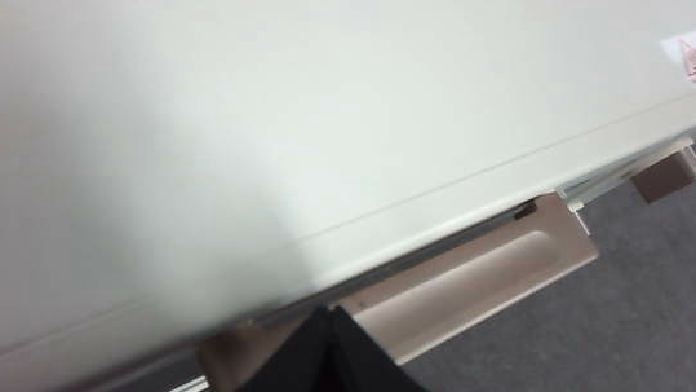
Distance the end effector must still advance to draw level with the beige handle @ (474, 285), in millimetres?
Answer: Approximately 50 mm.
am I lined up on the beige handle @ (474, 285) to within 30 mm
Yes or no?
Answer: No.
